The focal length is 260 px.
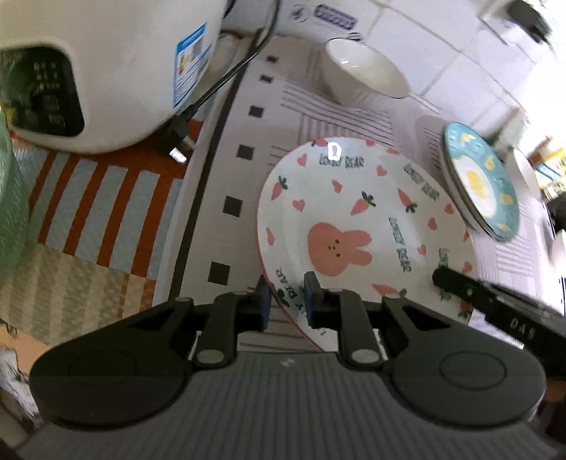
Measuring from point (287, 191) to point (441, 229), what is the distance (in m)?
0.14

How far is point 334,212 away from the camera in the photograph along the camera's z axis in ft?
0.63

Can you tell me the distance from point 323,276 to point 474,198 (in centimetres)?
26.5

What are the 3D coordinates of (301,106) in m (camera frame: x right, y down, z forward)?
(0.016, -0.116, 0.248)

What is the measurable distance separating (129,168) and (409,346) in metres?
0.20

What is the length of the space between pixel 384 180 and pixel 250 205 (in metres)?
0.11

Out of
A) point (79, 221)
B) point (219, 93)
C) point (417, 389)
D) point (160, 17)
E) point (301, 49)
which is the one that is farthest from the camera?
point (301, 49)

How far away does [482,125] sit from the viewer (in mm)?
407

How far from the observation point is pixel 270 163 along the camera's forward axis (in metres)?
0.21

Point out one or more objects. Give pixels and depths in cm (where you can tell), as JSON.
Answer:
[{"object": "bunny plate", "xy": [357, 226], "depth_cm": 19.5}, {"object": "white bowl", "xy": [364, 76]}, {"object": "blue egg plates", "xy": [479, 182], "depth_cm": 30.8}, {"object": "rice cooker", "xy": [106, 71], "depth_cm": 9.4}]

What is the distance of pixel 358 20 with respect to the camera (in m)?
0.28

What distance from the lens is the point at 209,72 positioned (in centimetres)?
23.5

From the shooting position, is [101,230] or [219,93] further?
[219,93]

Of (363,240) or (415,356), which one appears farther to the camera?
(363,240)

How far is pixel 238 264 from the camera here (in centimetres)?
17.0

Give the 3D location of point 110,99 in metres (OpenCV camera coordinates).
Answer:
(-0.096, -0.067, 0.111)

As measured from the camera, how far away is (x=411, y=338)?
0.211 feet

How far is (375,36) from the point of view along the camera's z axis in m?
0.30
